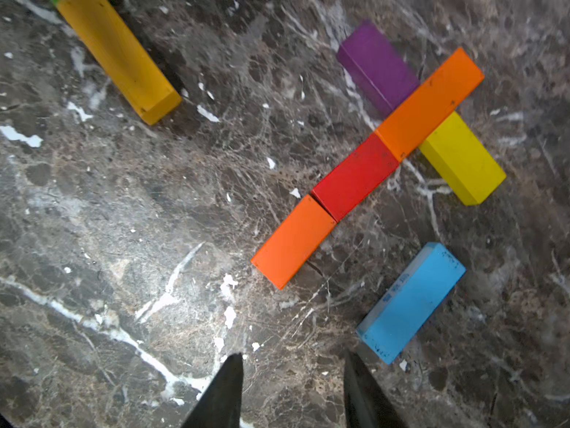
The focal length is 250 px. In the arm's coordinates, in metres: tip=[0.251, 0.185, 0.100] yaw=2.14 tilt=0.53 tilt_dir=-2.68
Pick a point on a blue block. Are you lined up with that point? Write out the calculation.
Blue block: at (413, 303)
Going straight down, the gripper lands at: (282, 304)
Offset right in the picture ≈ 0.093 m
Offset up in the picture ≈ 0.005 m
Picture right, in the arm's axes = (cos(yaw), sin(yaw)) = (cos(2.14), sin(2.14)) = (-0.539, 0.842)
Picture up, in the arm's axes = (-sin(yaw), cos(yaw)) = (-0.842, -0.539)
Move = offset right * picture right + offset up * picture up = 0.093 * (-0.539, 0.842) + 0.005 * (-0.842, -0.539) = (-0.054, 0.076) m
Goal = tip + move = (0.251, 0.185) + (-0.054, 0.076) = (0.197, 0.261) m
Distance to move = sqrt((-0.054)^2 + 0.076^2) = 0.093 m
Lined up (within 0.02 m)? 0.093 >= 0.02, so no
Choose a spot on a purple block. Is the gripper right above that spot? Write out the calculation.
Purple block: at (377, 68)
Going straight down, the gripper lands at: (282, 304)
Offset right in the picture ≈ 0.067 m
Offset up in the picture ≈ 0.162 m
Picture right, in the arm's axes = (cos(yaw), sin(yaw)) = (cos(2.14), sin(2.14)) = (-0.539, 0.842)
Picture up, in the arm's axes = (-sin(yaw), cos(yaw)) = (-0.842, -0.539)
Move = offset right * picture right + offset up * picture up = 0.067 * (-0.539, 0.842) + 0.162 * (-0.842, -0.539) = (-0.173, -0.031) m
Goal = tip + move = (0.251, 0.185) + (-0.173, -0.031) = (0.078, 0.154) m
Distance to move = sqrt((-0.173)^2 + (-0.031)^2) = 0.176 m
Lined up (within 0.02 m)? 0.176 >= 0.02, so no
